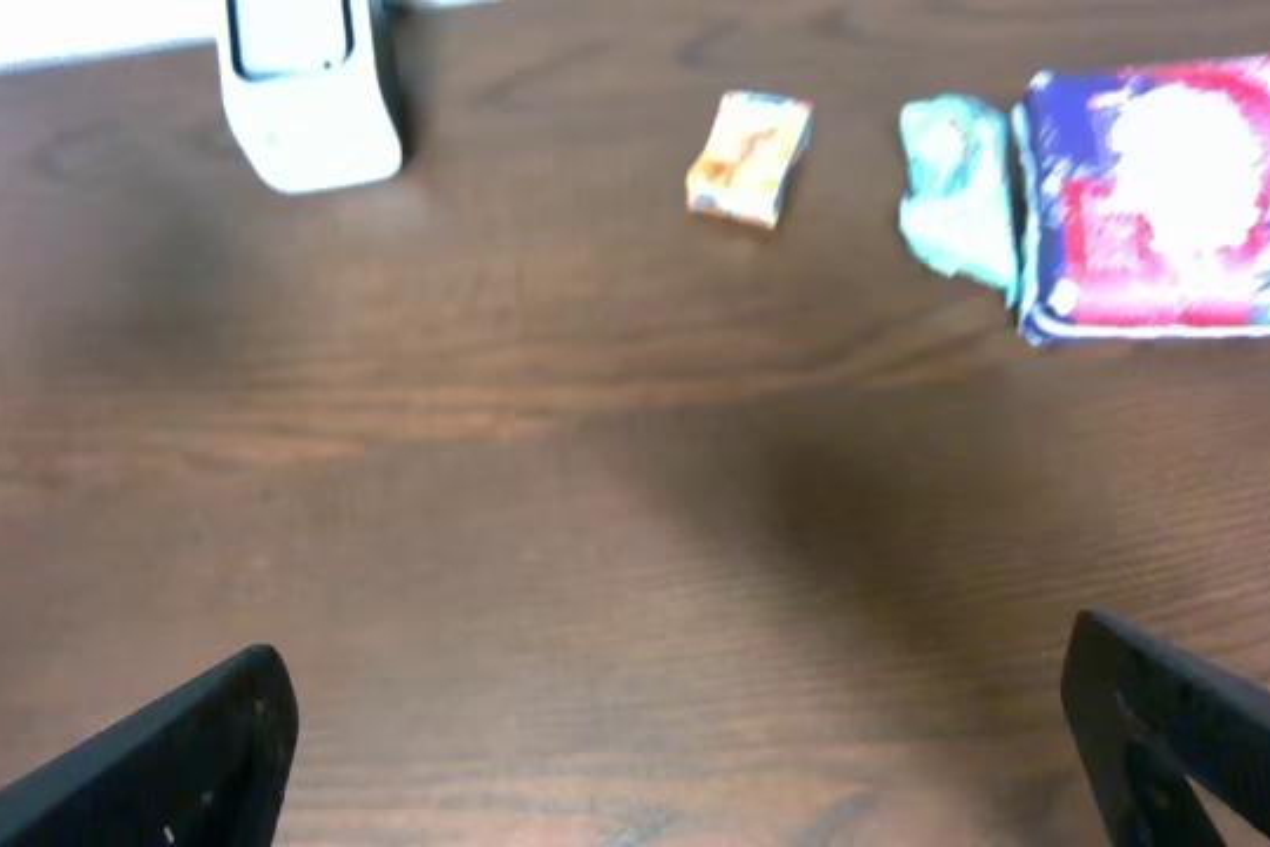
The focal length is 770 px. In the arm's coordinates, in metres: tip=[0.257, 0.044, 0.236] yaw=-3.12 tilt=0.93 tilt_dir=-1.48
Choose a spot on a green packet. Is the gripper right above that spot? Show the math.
Green packet: pixel (956, 208)
Going straight down, the gripper lands at: (711, 796)
Gap right in the image ~ 0.130 m
Gap up in the image ~ 0.261 m
Image right, in the arm's axes = (cos(yaw), sin(yaw)) = (cos(-3.12), sin(-3.12)) = (-1.000, -0.022)
Image up, in the arm's axes = (-sin(yaw), cos(yaw)) = (0.022, -1.000)
Move = gap right * image right + gap up * image up = 0.130 * (-1.000, -0.022) + 0.261 * (0.022, -1.000) = (-0.124, -0.264) m
Goal = tip + move = (0.257, 0.044) + (-0.124, -0.264) = (0.133, -0.220) m
Distance to move = sqrt((-0.124)**2 + (-0.264)**2) = 0.292 m
Lined up (within 0.02 m)? 0.292 >= 0.02, so no
